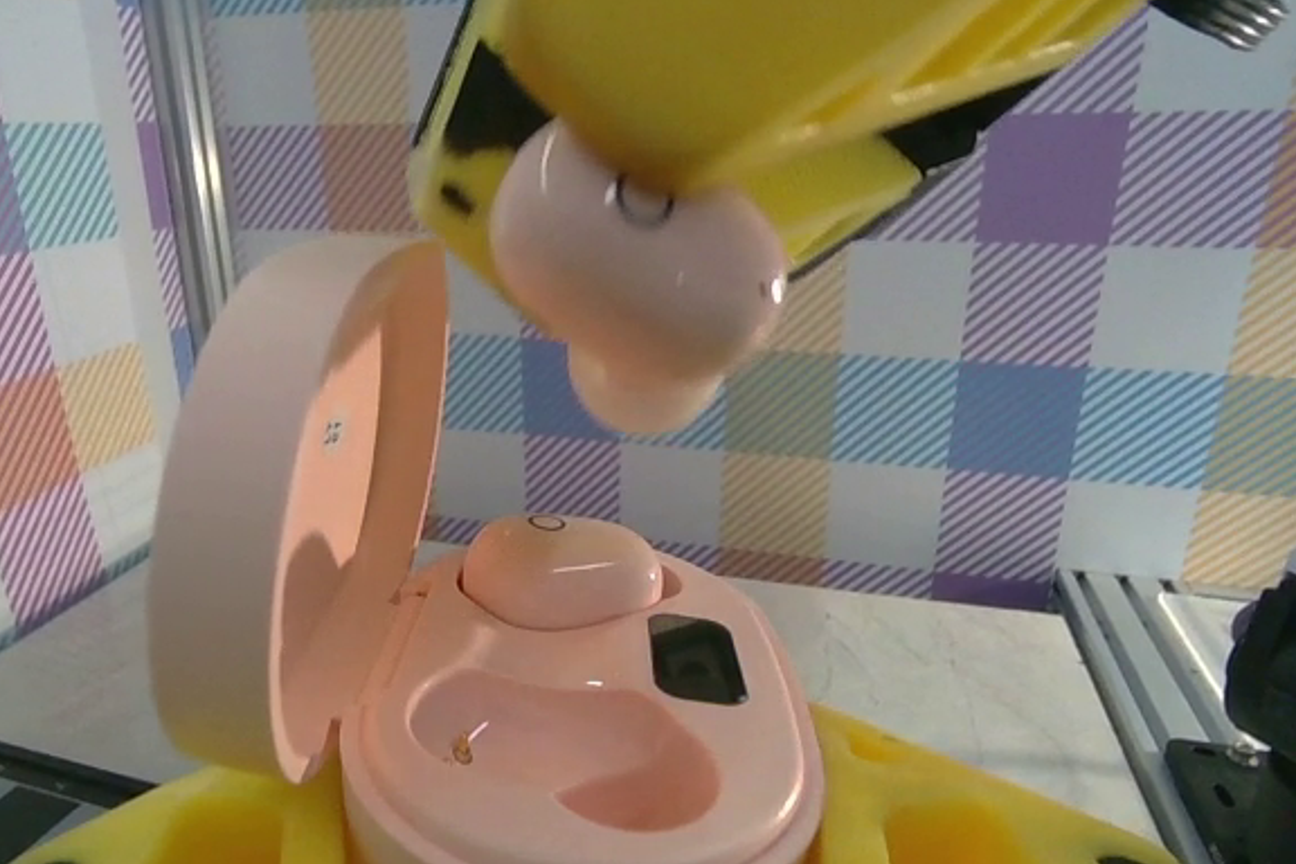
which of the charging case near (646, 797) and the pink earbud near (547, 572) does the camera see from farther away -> pink earbud
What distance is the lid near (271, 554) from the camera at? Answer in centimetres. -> 5.6
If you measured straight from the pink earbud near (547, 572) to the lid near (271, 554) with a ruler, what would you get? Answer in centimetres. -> 3.7
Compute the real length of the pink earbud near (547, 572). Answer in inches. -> 0.8
